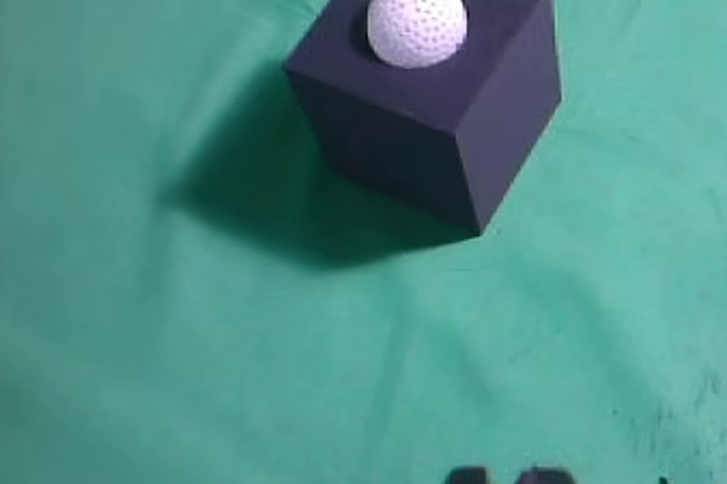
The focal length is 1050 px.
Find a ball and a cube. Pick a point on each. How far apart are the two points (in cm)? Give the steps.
Ball: at (416, 20), depth ≈ 40.6 cm
Cube: at (429, 106), depth ≈ 39.9 cm
Gap in the image plane ≈ 3.4 cm
Depth gap = 40.6 - 39.9 = 0.7 cm
Straight-line distance = √(gap in the image plane² + depth gap²) = √(3.4² + 0.7²) = 3.5 cm
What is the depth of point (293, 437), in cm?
42.8
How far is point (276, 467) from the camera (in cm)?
42.3
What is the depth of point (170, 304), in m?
0.464
